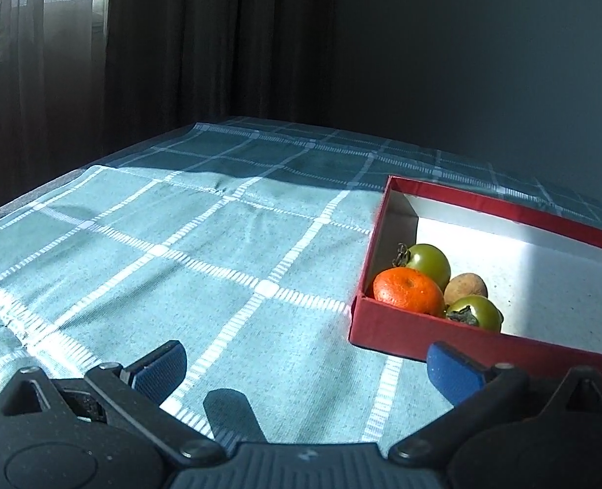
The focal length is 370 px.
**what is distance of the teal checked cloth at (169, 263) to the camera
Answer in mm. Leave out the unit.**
244

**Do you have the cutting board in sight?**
No.

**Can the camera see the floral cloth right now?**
No.

